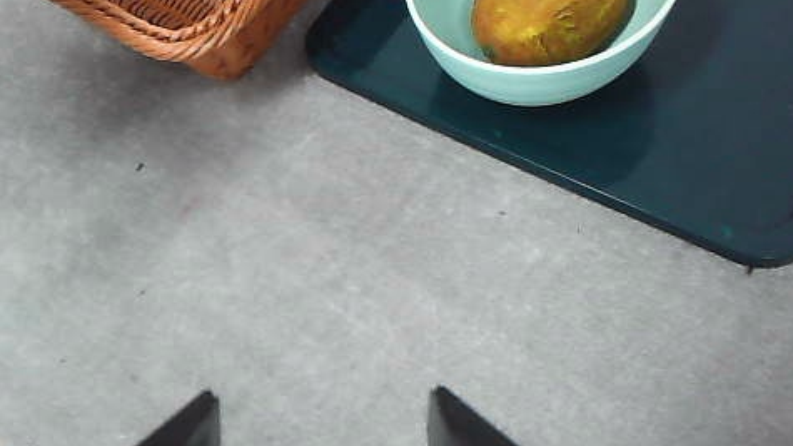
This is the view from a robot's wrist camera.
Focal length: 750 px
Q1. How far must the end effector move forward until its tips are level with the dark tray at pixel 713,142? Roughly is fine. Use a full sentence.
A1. The approach-axis offset between the TCP and the dark tray at pixel 713,142 is 23cm.

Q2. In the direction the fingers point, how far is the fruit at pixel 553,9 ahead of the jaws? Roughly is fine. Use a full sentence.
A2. Only counting the approach direction, the fruit at pixel 553,9 is forward of the fingertip plane by 25cm.

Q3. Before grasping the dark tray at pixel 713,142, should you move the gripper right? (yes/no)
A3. yes

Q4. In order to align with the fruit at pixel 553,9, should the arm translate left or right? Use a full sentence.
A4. From the hand's current position, the fruit at pixel 553,9 is to the right.

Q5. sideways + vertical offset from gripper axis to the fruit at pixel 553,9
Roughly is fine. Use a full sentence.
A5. The sideways and vertical offset from the gripper's axis to the fruit at pixel 553,9 is 10cm to the right and 4cm up.

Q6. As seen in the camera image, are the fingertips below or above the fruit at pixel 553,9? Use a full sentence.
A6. The fingertips appear below the fruit at pixel 553,9 in the camera image.

